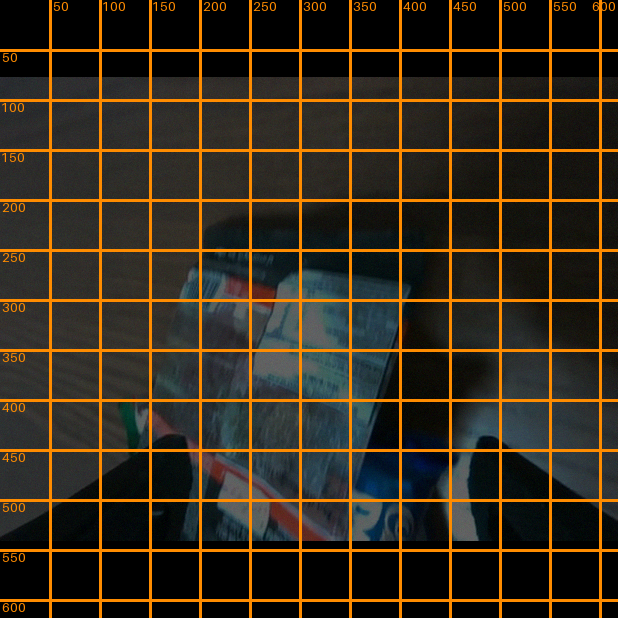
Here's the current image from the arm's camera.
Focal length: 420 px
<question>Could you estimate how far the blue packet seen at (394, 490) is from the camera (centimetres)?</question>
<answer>11.9 cm.</answer>
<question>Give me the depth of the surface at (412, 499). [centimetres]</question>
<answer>11.9 cm.</answer>
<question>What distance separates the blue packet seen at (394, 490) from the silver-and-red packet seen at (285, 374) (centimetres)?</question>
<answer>4.9 cm.</answer>
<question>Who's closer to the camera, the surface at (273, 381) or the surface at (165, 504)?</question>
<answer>The surface at (165, 504).</answer>
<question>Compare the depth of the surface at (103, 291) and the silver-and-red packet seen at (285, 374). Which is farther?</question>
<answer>The surface at (103, 291).</answer>
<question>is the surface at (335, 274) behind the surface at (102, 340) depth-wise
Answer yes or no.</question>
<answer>No.</answer>
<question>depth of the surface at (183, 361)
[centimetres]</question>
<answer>17.6 cm.</answer>
